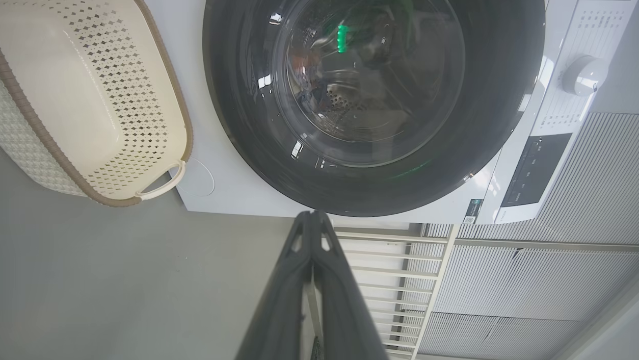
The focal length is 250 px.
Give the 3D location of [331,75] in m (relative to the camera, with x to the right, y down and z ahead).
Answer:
(0.020, -0.175, 0.409)

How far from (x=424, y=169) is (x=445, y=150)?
44mm

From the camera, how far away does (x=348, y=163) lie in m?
0.45

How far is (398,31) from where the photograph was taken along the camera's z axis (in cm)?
35.8

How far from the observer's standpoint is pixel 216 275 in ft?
2.54

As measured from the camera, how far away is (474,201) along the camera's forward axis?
0.46m

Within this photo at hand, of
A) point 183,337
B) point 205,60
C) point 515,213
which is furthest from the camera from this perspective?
point 183,337

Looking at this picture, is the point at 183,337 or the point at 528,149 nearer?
the point at 528,149

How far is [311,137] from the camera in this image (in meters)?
0.45

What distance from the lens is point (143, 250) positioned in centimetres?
50.2

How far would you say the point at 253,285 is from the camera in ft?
3.42

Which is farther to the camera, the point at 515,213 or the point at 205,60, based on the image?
the point at 515,213

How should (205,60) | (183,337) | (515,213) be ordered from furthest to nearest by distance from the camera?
(183,337), (515,213), (205,60)

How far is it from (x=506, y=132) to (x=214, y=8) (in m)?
0.44

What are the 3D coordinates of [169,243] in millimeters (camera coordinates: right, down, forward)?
(-349, 150, 571)

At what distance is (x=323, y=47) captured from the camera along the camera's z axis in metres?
0.39

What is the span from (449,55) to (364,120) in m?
0.16

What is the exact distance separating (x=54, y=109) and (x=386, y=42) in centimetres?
50.2

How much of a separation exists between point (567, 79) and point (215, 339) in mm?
1029

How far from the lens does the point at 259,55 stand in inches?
14.57

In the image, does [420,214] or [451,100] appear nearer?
[451,100]

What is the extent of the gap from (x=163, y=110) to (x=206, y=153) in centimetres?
10.8

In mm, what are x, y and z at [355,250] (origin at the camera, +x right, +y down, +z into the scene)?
(242, 479, 1687)
